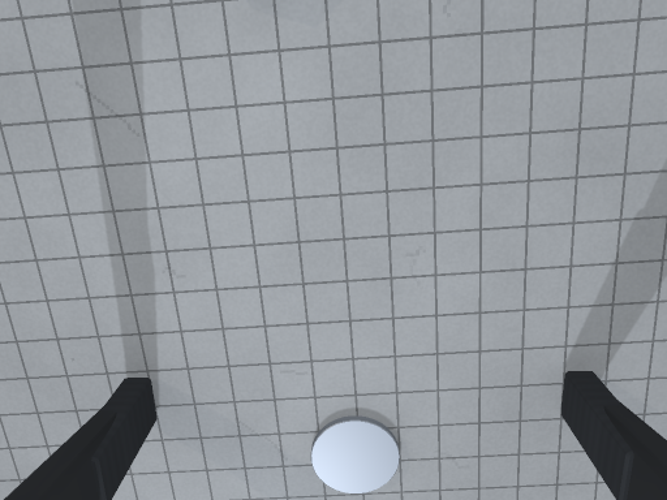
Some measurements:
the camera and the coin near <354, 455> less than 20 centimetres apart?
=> Yes.
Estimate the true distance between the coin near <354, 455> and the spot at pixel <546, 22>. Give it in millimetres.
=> 100 millimetres.
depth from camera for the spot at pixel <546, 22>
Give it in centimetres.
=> 9.8 centimetres.
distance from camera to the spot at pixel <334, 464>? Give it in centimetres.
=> 12.7 centimetres.
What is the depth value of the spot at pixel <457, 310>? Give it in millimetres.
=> 116 millimetres.
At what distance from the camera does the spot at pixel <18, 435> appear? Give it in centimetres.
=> 12.8 centimetres.
